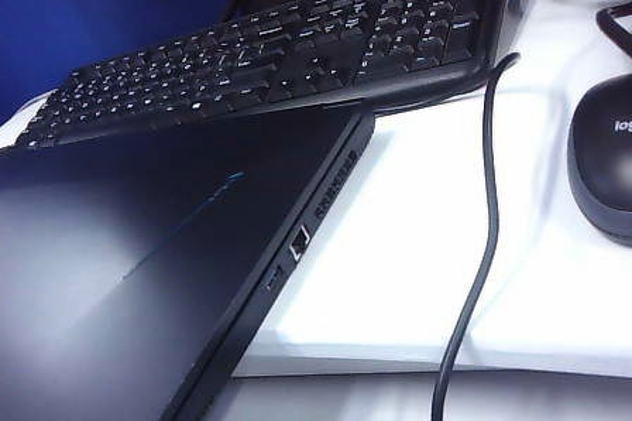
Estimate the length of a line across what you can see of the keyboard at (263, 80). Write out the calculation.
Physical size ≈ 36.7 cm
Edges: (48, 145), (502, 9)
Apparent size = √((502 - 48)² + (145 - 9)²) = 474 px
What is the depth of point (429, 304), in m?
0.250
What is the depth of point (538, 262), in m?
0.244
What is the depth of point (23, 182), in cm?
47.3
